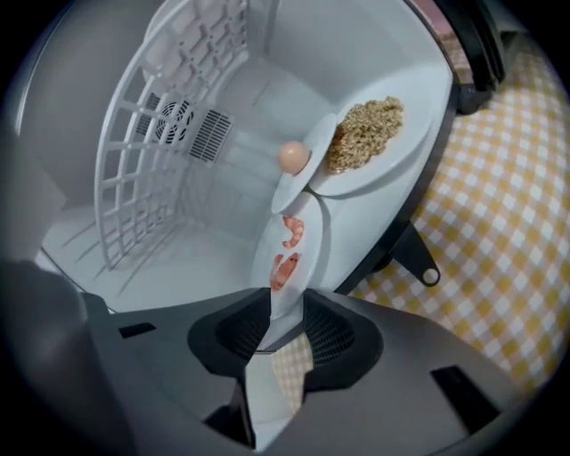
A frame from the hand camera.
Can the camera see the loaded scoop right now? No
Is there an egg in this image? Yes
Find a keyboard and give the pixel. Not in this picture
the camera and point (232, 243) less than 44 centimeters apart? Yes
